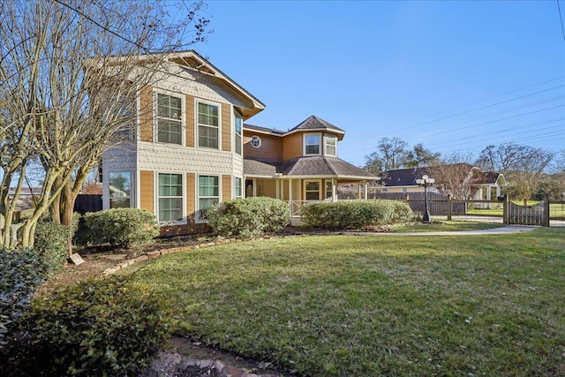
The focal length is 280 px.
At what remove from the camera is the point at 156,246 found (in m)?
8.70

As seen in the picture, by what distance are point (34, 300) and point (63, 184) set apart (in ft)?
13.9

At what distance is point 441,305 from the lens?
13.1 ft

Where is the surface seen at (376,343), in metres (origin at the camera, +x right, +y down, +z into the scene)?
(1.03, 1.69, 3.10)

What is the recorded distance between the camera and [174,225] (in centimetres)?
1030

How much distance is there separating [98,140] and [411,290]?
672 cm

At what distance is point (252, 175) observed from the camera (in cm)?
1395

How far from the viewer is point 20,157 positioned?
4.92 m

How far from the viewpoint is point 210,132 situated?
11.4m

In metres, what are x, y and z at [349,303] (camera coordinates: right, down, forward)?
(0.96, 1.65, 4.08)

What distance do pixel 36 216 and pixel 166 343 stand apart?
15.4ft

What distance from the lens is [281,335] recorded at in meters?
3.26

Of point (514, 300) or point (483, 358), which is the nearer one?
point (483, 358)

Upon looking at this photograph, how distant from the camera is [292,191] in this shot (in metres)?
16.7

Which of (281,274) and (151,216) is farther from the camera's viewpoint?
(151,216)

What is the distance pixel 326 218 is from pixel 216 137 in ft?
19.4

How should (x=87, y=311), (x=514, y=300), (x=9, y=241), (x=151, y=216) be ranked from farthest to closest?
(x=151, y=216), (x=9, y=241), (x=514, y=300), (x=87, y=311)

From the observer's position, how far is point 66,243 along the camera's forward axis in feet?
21.3

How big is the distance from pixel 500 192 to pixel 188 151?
3830cm

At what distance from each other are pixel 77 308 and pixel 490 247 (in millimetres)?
9350

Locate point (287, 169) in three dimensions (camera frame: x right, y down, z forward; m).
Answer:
(0.27, -1.03, 15.71)

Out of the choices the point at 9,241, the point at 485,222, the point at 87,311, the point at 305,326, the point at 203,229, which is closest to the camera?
the point at 87,311

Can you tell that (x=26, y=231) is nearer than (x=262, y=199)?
Yes
